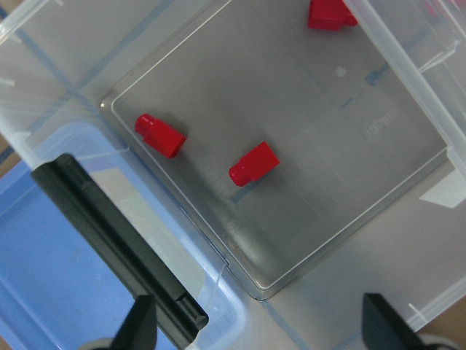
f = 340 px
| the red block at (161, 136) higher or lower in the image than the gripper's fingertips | higher |
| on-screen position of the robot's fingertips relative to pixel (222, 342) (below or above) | above |
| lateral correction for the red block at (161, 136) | left |
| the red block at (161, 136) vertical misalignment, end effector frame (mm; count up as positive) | 79 |
